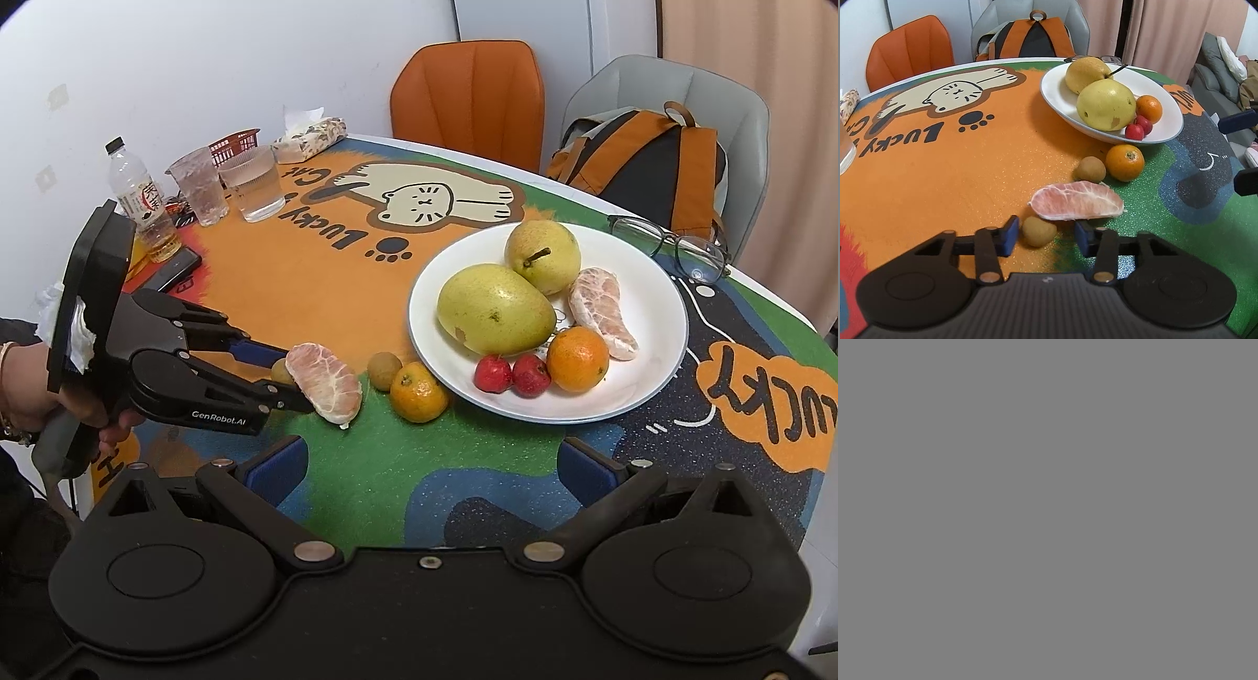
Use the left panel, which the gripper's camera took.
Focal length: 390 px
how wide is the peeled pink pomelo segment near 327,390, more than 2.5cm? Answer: yes
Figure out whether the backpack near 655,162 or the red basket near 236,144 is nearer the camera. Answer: backpack
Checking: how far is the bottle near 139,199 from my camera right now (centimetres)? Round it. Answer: 44
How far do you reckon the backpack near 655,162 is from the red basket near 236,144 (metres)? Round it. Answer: 0.88
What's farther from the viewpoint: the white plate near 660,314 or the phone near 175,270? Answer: phone
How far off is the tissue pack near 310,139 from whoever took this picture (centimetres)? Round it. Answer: 67
